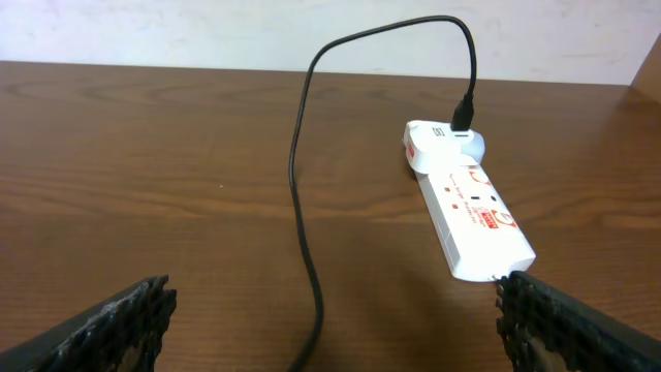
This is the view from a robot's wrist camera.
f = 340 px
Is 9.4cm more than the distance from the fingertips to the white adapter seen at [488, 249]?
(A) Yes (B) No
(B) No
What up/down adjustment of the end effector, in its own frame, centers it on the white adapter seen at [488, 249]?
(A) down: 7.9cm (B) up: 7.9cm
(A) down: 7.9cm
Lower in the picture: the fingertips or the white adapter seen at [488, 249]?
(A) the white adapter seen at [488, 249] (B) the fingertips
(B) the fingertips
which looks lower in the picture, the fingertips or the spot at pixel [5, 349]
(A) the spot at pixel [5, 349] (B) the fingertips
(A) the spot at pixel [5, 349]
